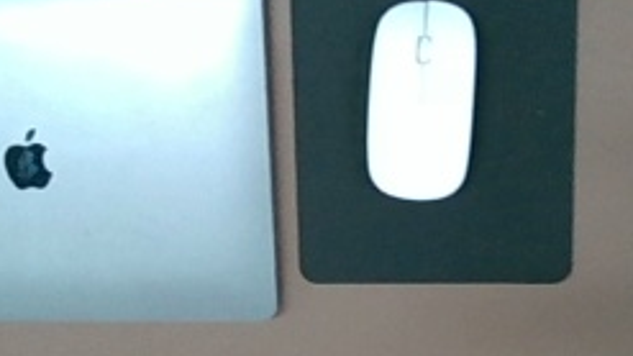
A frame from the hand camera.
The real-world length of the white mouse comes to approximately 0.113 meters.
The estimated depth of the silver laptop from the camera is 0.608 meters.
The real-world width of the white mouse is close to 0.057 meters.
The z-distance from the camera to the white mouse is 0.558 meters.
